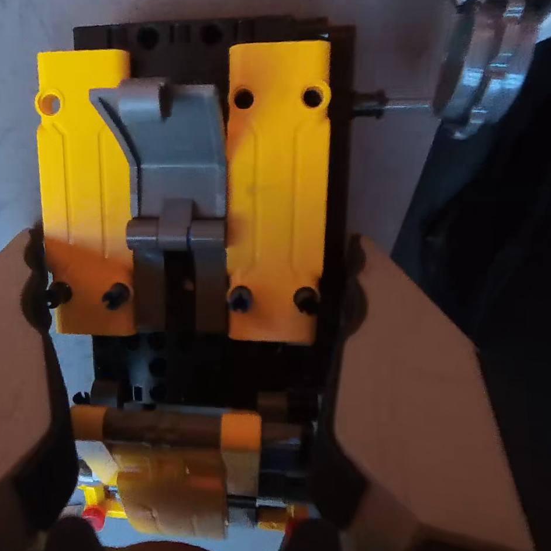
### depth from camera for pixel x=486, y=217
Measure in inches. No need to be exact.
12 in

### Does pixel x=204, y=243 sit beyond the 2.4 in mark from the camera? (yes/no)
yes

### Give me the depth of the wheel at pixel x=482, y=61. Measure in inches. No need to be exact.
5 in

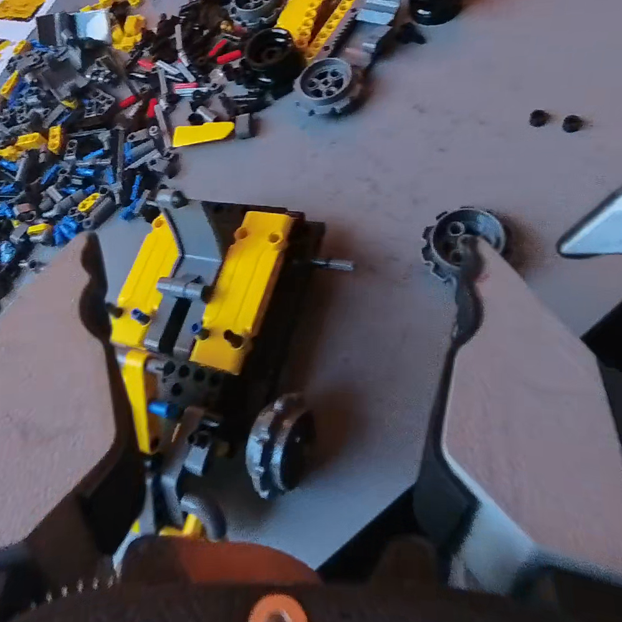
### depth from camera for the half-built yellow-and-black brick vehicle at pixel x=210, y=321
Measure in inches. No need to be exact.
8 in

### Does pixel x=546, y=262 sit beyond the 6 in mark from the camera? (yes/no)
yes

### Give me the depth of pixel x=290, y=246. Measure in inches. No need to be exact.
9 in

